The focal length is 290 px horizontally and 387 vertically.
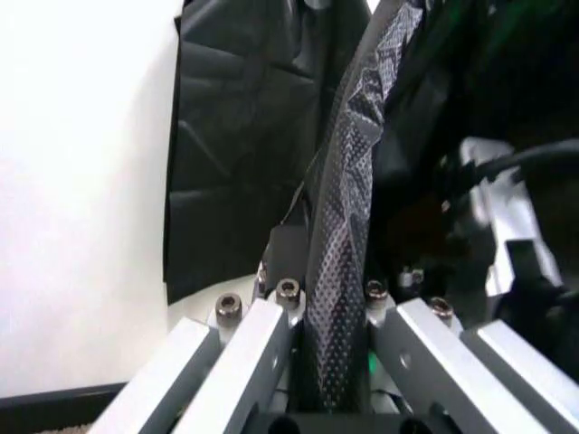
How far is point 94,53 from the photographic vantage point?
32.3 centimetres

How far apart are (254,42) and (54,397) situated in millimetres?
453

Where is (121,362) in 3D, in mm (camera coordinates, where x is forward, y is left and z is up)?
(441, 251, -162)

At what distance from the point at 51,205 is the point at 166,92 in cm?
17.1

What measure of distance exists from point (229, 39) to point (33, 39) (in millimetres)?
200

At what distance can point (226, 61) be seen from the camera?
32.3cm

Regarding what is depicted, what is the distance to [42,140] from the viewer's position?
12.84 inches

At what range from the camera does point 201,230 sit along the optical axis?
14.84 inches

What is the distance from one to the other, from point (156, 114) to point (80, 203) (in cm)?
12.5

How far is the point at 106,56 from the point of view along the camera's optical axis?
327 mm

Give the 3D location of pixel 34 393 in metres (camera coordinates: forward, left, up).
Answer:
(0.401, 0.348, -0.180)

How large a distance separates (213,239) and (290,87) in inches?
6.92

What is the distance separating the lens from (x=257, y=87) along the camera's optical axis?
345mm

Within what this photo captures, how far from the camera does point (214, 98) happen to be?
13.00 inches

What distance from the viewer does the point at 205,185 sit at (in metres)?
0.358

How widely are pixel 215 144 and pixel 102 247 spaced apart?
18.8 centimetres

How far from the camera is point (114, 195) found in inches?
14.63

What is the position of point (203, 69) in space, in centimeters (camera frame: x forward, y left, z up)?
(31.8, 9.2, 12.3)
